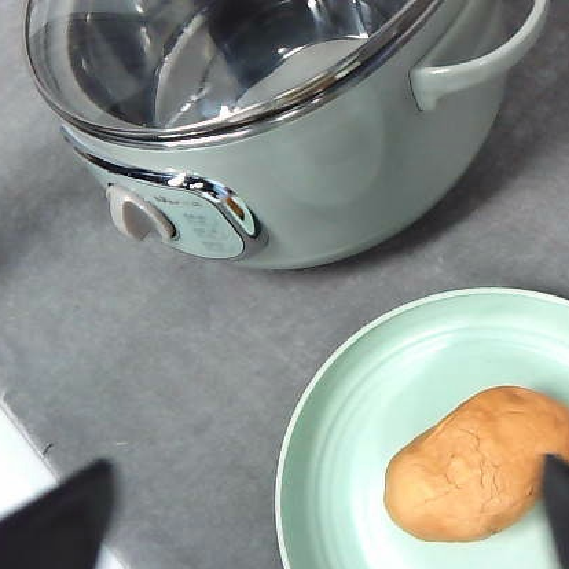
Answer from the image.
What's the physical length of the potato seen at (462,481)? Use centimetres. Digits only. -> 8.7
I want to know how far the potato seen at (462,481) is from the camera. Use centimetres. Digits only. -> 25.8
